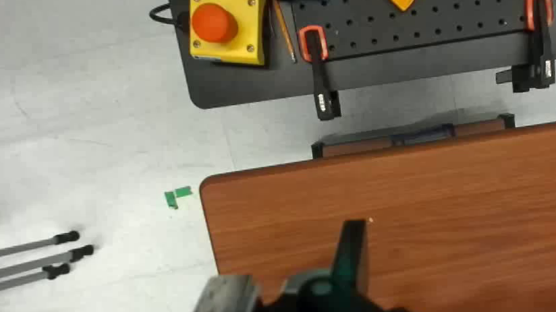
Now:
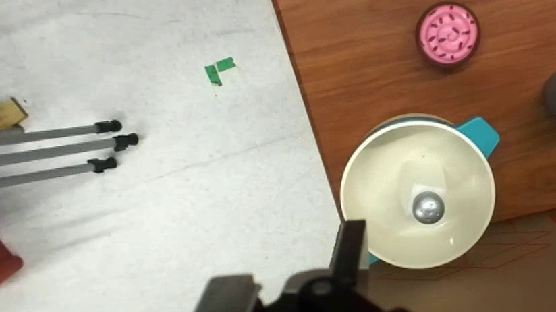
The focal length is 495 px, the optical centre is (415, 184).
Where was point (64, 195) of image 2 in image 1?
[12, 293]
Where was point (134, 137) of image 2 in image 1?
[90, 248]
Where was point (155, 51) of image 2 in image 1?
[121, 175]
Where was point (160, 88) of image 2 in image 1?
[121, 207]
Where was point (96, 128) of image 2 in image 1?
[55, 240]
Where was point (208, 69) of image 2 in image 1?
[167, 194]
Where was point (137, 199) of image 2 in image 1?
[84, 302]
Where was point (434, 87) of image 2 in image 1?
out of view
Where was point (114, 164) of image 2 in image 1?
[66, 270]
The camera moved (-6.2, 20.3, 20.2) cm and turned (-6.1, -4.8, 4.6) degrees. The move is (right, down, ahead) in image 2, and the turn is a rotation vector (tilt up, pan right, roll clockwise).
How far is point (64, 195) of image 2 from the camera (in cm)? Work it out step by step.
Match in image 1: (12, 293)
Lens distortion: small
With the camera's turn undone = (12, 293) rotated by (6.1, 4.8, -4.6) degrees = (91, 262)
Shift in y = 262 - 195 = 67 px
Pixels from centre = 262 - 184 = 78 px
Depth = (focal length * move down - pixels from centre * move ahead) / shift = (495 * 20.3 - 78 * 20.2) / 67 = (10048.5 - 1575.6) / 67 = 8472.9 / 67 = 126.5 cm
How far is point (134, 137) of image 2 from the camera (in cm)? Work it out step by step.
Match in image 1: (90, 248)
Lens distortion: small
With the camera's turn undone = (90, 248) rotated by (6.1, 4.8, -4.6) degrees = (153, 216)
Shift in y = 216 - 137 = 79 px
Pixels from centre = 216 - 184 = 32 px
Depth = (focal length * move down - pixels from centre * move ahead) / shift = (495 * 20.3 - 32 * 20.2) / 79 = (10048.5 - 646.4) / 79 = 9402.1 / 79 = 119.0 cm
